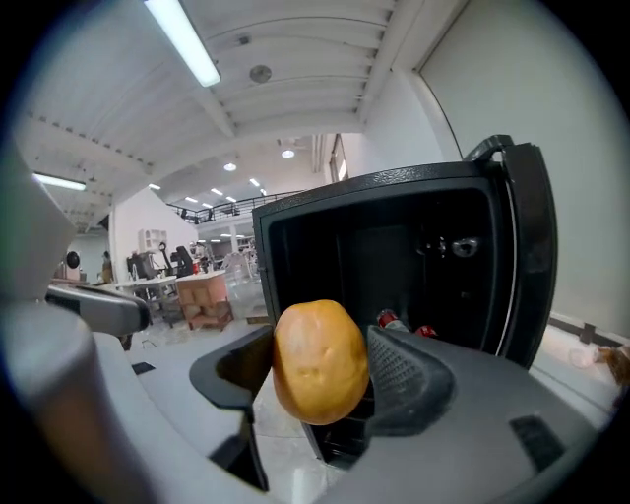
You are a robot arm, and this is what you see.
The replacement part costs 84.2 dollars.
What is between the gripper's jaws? A rounded, yellow-orange object that looks like a fruit is between the gripper's jaws.
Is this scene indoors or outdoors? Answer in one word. Indoors
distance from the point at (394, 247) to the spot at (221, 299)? Approx. 2.5 metres.
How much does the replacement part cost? The replacement part costs 84.2 dollars.
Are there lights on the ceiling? Yes, there are lights on the ceiling.
